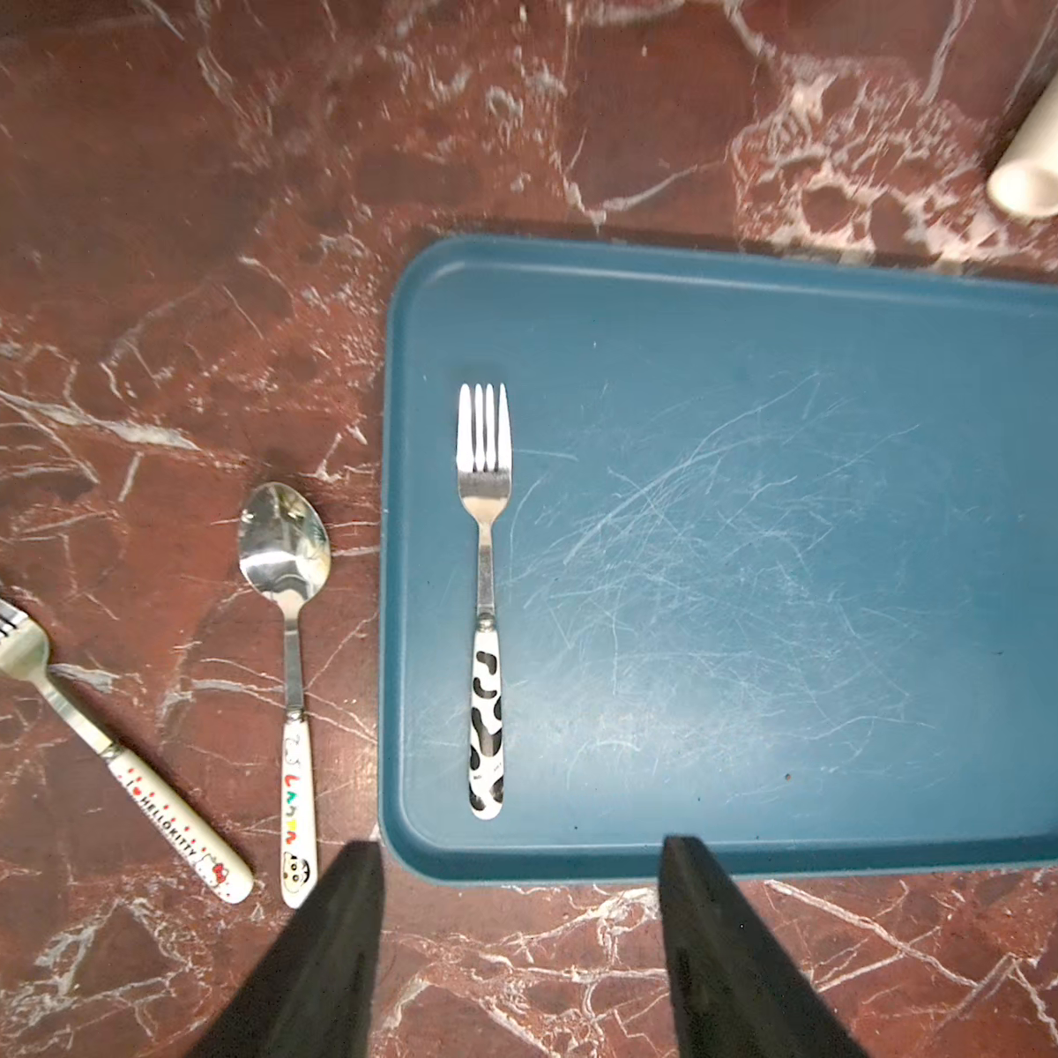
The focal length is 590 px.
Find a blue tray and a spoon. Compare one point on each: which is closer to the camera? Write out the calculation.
Blue tray: at (830, 526), depth ≈ 28.1 cm
Spoon: at (283, 534), depth ≈ 24.0 cm
Compare the depths: 24.0 < 28.1
Closer to the camera: spoon
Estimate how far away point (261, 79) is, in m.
0.241
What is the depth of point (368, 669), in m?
0.272
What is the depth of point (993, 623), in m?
0.298
